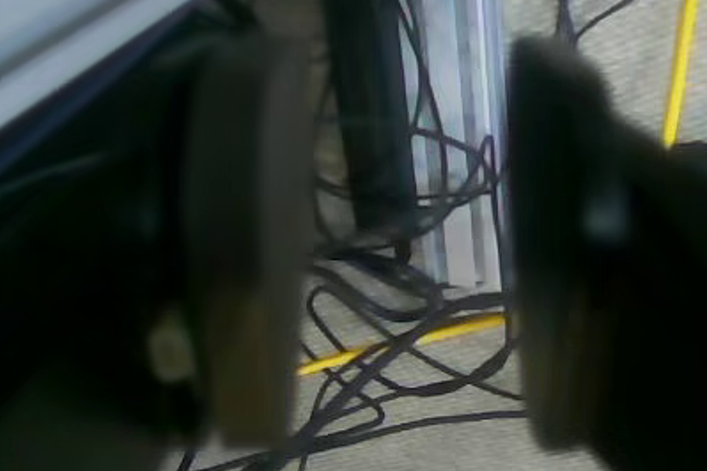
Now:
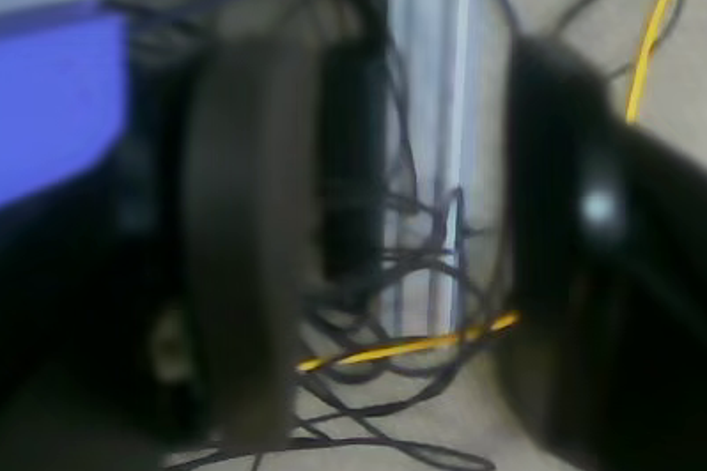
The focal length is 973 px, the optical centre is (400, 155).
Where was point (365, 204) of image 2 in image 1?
[391, 147]
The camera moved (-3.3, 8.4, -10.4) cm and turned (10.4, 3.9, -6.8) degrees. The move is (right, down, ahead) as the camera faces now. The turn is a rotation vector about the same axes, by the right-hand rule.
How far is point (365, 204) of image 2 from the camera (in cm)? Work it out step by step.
In image 1: (391, 147)
Lens distortion: small
With the camera's turn undone = (391, 147) rotated by (-10.4, -3.9, 6.8) degrees = (314, 320)
Shift in y = 320 - 204 = 116 px
Pixels from centre = 320 - 155 = 165 px
Depth = (focal length * move down - pixels from centre * move ahead) / shift = (973 * 8.4 - 165 * (-10.4)) / 116 = (8173.2 - (-1716)) / 116 = 9889.2 / 116 = 85.3 cm
